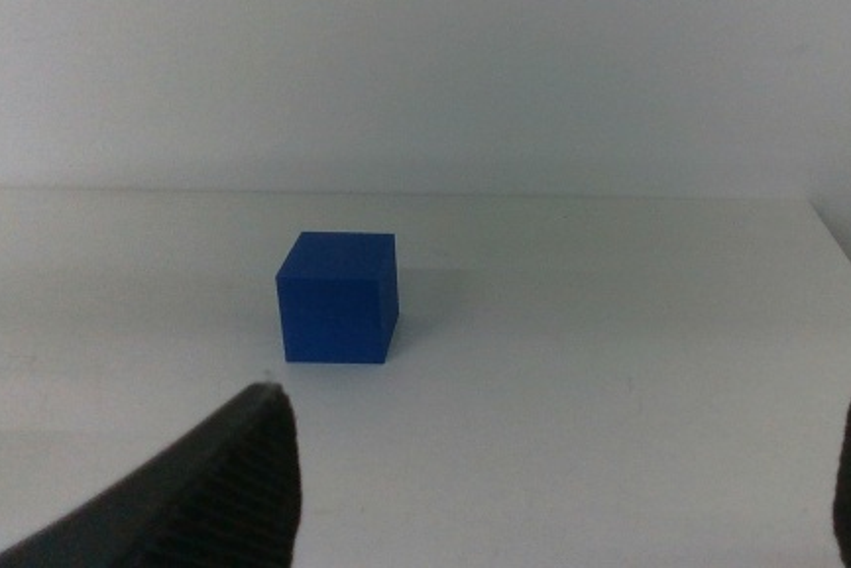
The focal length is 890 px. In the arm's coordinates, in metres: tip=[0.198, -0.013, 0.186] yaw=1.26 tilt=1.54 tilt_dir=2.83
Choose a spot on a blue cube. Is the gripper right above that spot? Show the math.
Blue cube: pixel (340, 297)
Where the gripper would land: below the picture
Offset right in the picture: about -0.094 m
Offset up in the picture: about 0.293 m
Picture right, in the arm's axes = (cos(yaw), sin(yaw)) = (cos(1.26), sin(1.26)) = (0.306, 0.952)
Picture up, in the arm's axes = (-sin(yaw), cos(yaw)) = (-0.952, 0.306)
Move = offset right * picture right + offset up * picture up = -0.094 * (0.306, 0.952) + 0.293 * (-0.952, 0.306) = (-0.308, 0.000) m
New position = tip + move = (0.198, -0.013) + (-0.308, 0.000) = (-0.110, -0.013) m
Length of the move = sqrt((-0.308)^2 + 0.000^2) = 0.308 m
Lined up (within 0.02 m)? 0.308 >= 0.02, so no
